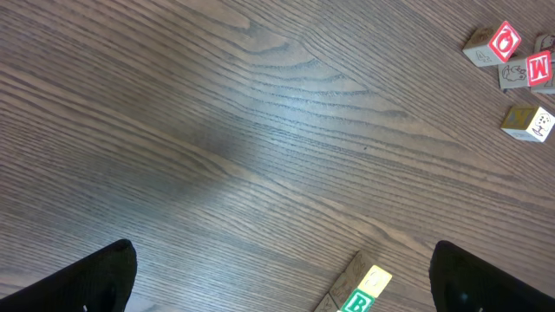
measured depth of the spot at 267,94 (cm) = 26.3
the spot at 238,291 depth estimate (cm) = 29.4
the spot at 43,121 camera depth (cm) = 22.7
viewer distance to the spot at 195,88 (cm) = 24.8
